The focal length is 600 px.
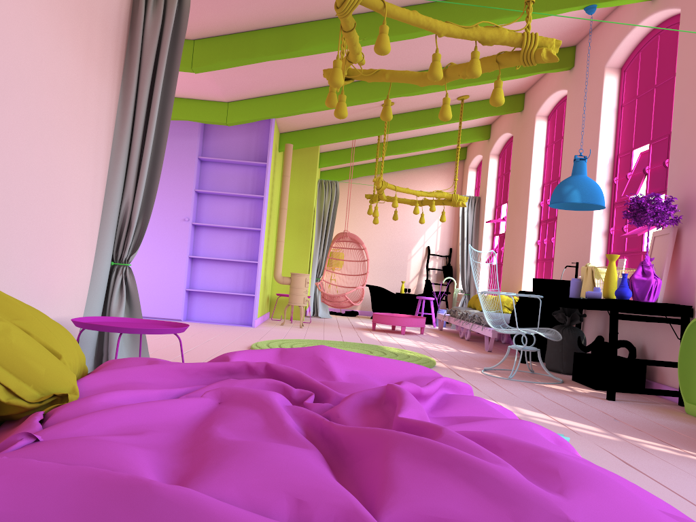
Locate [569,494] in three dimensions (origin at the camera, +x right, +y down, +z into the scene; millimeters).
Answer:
(445, 455, 1211)

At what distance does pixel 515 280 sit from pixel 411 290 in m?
4.64

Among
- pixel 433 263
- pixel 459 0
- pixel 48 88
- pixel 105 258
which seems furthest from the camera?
pixel 433 263

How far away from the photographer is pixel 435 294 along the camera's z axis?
12.4m

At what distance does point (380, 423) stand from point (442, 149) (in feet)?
42.1

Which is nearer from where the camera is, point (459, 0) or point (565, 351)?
point (459, 0)

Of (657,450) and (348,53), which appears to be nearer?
(657,450)

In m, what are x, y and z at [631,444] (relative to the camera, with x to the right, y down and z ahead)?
(1.59, 0.99, 3.39)

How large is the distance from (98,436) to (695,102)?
5.52m

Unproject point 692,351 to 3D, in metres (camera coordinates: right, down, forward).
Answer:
(2.67, 0.64, 4.66)

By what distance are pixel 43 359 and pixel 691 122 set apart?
5396mm

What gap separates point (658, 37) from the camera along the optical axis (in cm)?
628

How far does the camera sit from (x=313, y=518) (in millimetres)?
1076

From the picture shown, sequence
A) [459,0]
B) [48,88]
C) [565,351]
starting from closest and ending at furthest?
[48,88] < [459,0] < [565,351]

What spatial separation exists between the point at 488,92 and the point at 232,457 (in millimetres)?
9281

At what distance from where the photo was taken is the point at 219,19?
541 cm

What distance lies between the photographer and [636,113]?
662 centimetres

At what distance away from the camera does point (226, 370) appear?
206 cm

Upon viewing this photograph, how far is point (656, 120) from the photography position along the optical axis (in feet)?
20.3

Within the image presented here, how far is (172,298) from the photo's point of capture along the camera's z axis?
27.8ft

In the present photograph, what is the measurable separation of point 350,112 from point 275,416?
8.23 meters

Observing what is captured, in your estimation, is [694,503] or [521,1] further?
[521,1]

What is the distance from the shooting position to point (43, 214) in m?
3.08
